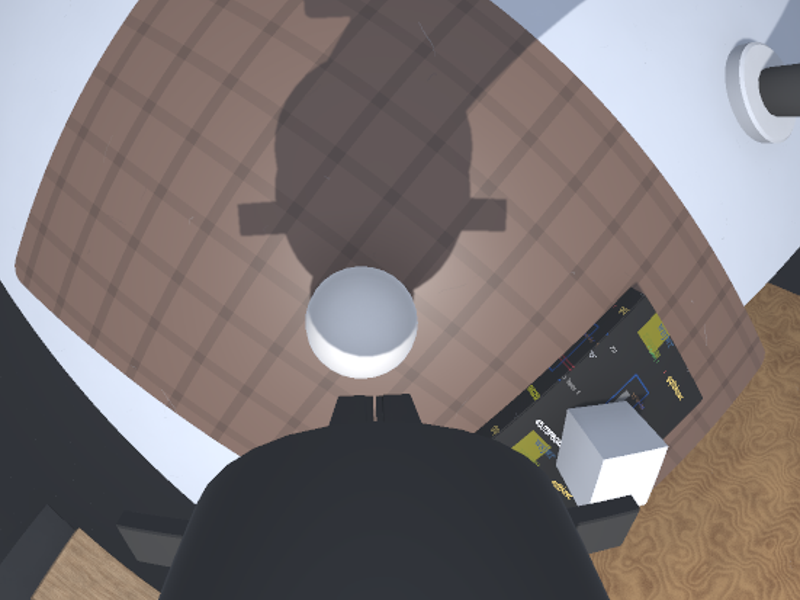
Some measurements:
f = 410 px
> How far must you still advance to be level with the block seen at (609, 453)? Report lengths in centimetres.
5.7
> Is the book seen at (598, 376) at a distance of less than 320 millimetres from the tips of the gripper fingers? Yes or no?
Yes
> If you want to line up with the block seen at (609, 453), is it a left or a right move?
right
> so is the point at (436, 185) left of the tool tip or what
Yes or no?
No
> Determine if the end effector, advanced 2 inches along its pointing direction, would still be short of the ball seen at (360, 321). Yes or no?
Yes
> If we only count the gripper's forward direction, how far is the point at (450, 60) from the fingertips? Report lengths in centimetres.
14.7
